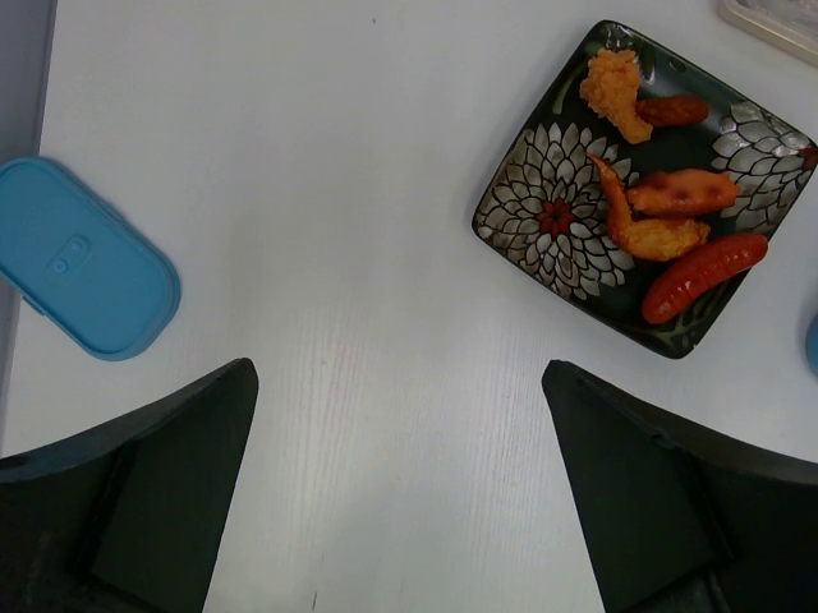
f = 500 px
Query: For someone facing the lens head-on, which arm, left or right, could reach the black patterned plate at column 541, row 211 without crossing their body?
Result: Left
Query: Hit the blue lid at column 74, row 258 sideways toward the farthest side edge of the frame. Which way is that, right or left?
Result: Right
